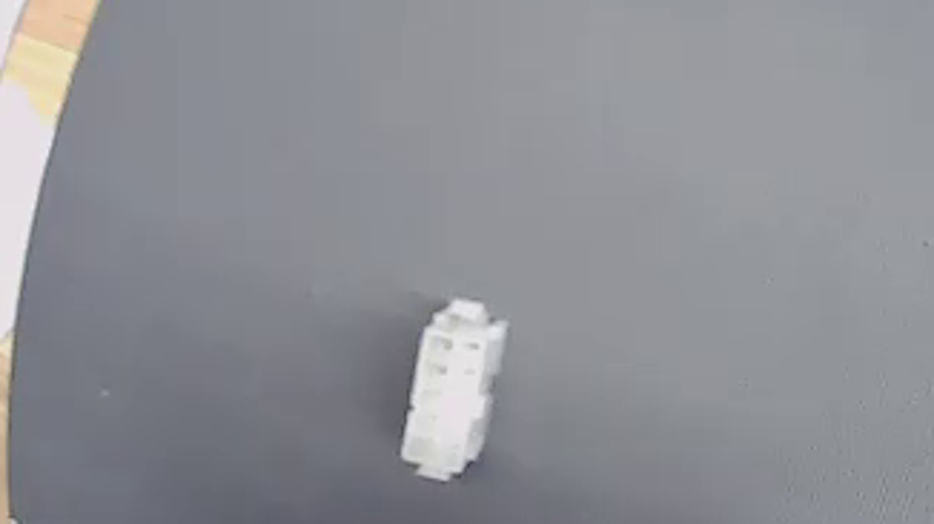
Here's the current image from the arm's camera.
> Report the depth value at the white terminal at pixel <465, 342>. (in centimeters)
Close to 12.3 centimeters.
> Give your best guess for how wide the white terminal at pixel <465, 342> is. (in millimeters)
12 millimeters, roughly.
